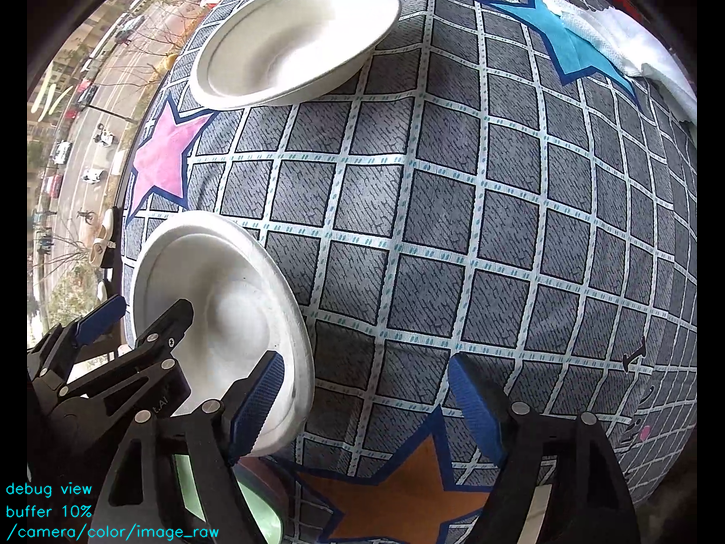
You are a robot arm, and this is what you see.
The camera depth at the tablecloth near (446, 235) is 12.6 centimeters.
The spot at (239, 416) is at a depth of 7.0 centimeters.
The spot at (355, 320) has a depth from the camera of 13.8 centimeters.
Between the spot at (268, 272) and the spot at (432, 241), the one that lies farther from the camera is the spot at (432, 241).
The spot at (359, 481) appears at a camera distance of 15.0 centimeters.
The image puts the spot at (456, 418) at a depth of 13.5 centimeters.
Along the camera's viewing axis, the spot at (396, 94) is 11.8 centimeters out.
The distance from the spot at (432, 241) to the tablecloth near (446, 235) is 0.8 centimeters.
